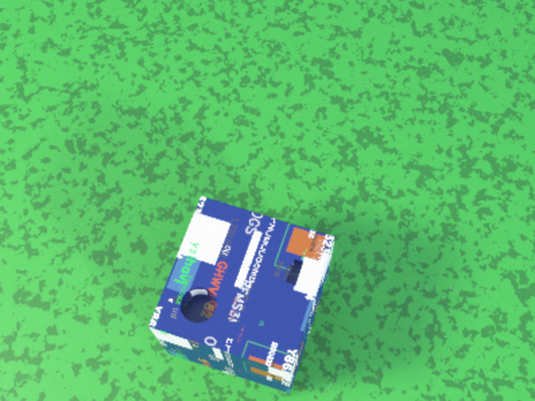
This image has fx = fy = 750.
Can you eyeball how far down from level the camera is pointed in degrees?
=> 67°.
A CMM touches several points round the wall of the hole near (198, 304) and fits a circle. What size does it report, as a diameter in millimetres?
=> 18 mm.
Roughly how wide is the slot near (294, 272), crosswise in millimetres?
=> 5 mm.
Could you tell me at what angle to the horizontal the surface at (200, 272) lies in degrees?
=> 0°.
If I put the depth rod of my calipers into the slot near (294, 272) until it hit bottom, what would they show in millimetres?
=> 5 mm.
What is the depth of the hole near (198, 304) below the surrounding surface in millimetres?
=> 13 mm.
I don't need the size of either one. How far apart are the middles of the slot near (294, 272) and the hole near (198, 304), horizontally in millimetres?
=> 51 mm.
